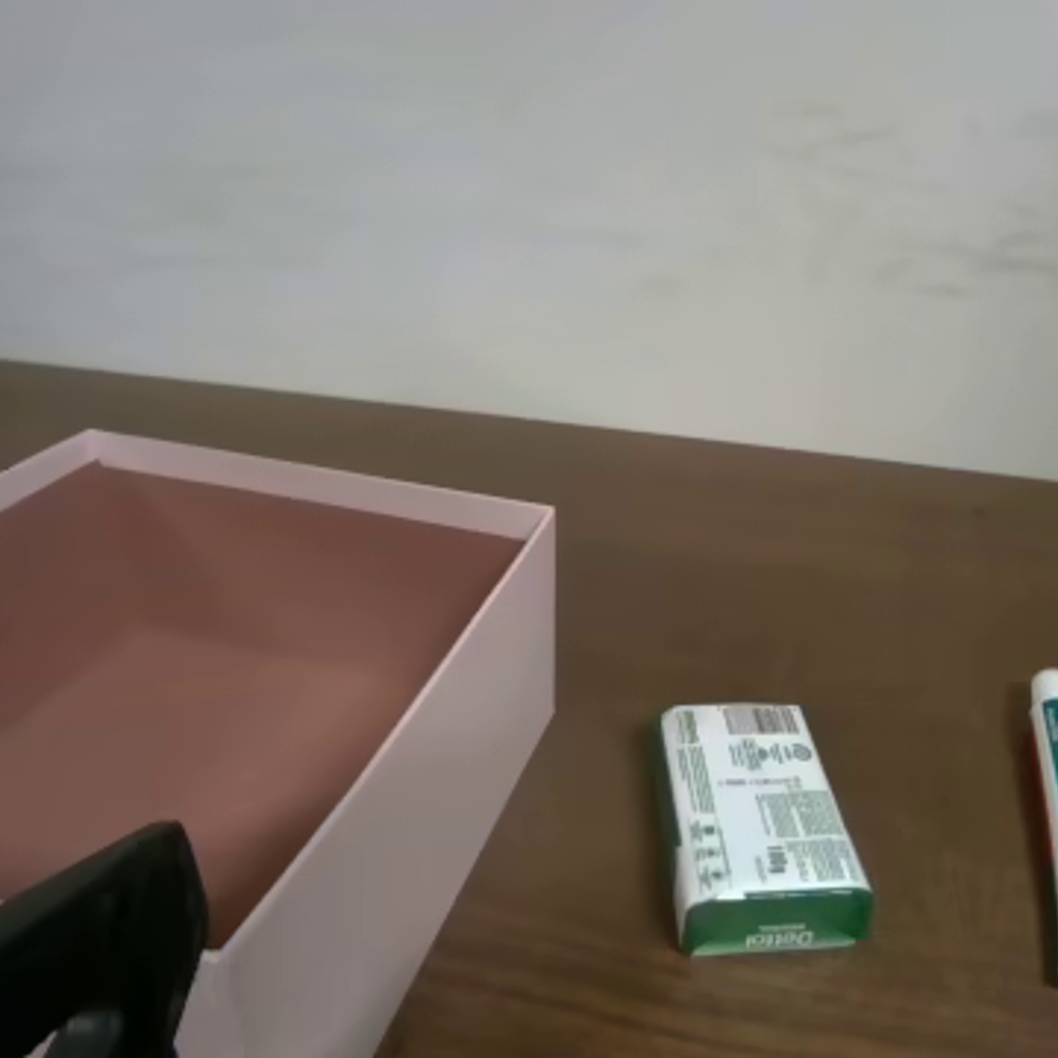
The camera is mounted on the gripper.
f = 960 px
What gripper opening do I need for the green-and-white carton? 0.054 m
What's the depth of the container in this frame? 0.366 m
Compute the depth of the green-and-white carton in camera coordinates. 0.297 m
